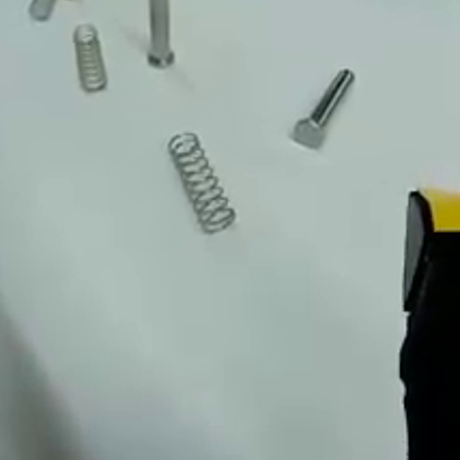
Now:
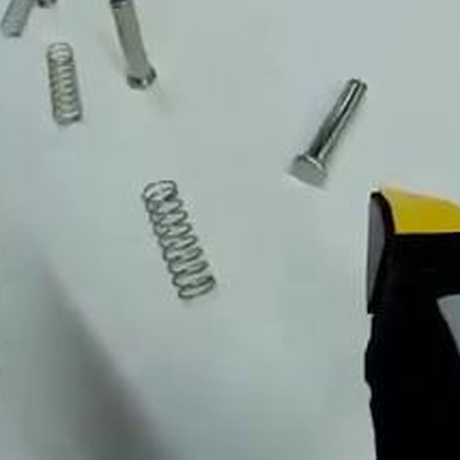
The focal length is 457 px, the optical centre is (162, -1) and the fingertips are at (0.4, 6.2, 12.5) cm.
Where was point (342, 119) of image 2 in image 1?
[334, 98]
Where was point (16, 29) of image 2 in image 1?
[43, 13]
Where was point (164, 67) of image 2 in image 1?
[180, 54]
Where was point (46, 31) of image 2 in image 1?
[71, 16]
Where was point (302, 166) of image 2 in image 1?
[303, 130]
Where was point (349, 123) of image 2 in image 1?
[340, 102]
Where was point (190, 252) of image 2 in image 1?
[213, 192]
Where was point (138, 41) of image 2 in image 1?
[165, 25]
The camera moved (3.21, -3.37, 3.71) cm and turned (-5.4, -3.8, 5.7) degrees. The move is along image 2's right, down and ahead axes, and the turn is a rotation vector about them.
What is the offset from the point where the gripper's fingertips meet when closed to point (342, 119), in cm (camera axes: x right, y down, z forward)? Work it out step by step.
Match in image 1: (334, 98)
Lens distortion: noticeable, but triangulation still works here
Corrected for the turn = (334, 98) rotated by (5.4, 3.8, -5.7) degrees = (374, 37)
Disparity in y = 37 - 119 = -82 px
Pixels from centre = 37 - (-1) = 38 px
Depth = (focal length * move down - pixels from centre * move ahead) / disparity = (457 * (-3.37) - 38 * 3.71) / (-82) = (-1540.09 - 140.98) / (-82) = -1681.07 / (-82) = 20.5 cm
Right of the camera: about 8.8 cm
Down from the camera: about 5.9 cm
Offset = (right, down, depth) - fingertips = (8.8, 5.9, 20.5) - (0.4, 6.2, 12.5) = (8.4, -0.3, 8.0) cm
Is that point where the fingertips would close? no
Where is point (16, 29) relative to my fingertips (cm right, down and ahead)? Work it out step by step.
Match in image 1: (43, 13)
Lens distortion: small
Corrected for the turn = (43, 13) rotated by (5.4, 3.8, -5.7) degrees = (75, -20)
Disparity in x = 75 - 16 = 59 px
Pixels from centre = 75 - 162 = -87 px
Depth = (focal length * move right - pixels from centre * move ahead) / disparity = (457 * 3.21 - (-87) * 3.71) / 59 = (1466.97 - (-322.77)) / 59 = 1789.74 / 59 = 30.3 cm
Right of the camera: about -10.1 cm
Down from the camera: about 2.1 cm
Offset = (right, down, depth) - fingertips = (-10.1, 2.1, 30.3) - (0.4, 6.2, 12.5) = (-10.5, -4.1, 17.8) cm
Is that point where the fingertips would close? no
